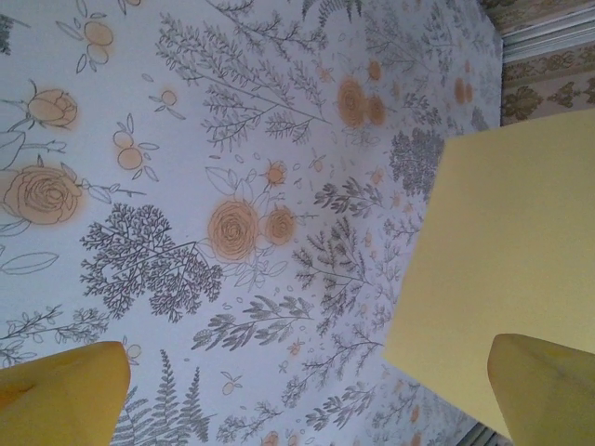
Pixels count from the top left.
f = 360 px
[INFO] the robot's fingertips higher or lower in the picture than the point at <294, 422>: higher
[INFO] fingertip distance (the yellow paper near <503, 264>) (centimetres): 17
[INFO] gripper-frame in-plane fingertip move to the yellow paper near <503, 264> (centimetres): 12 to the right / 5 down
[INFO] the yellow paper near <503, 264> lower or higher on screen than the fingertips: higher
